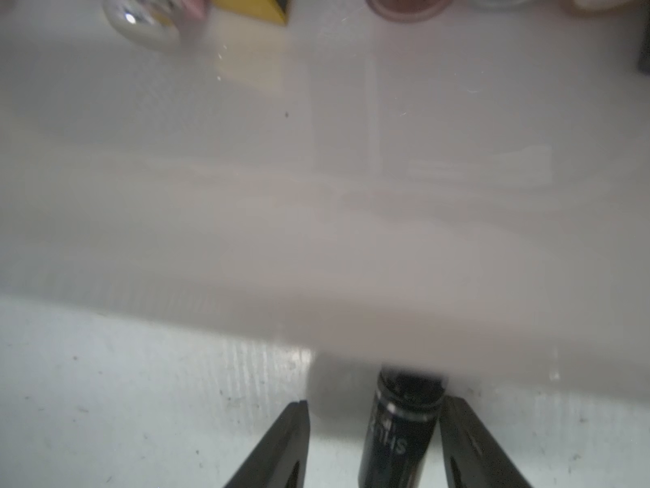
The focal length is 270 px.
in the picture how much farther away point (77,425) is than the lipstick at (399,439)
In millimetres, please. Roughly is fine. -> 49
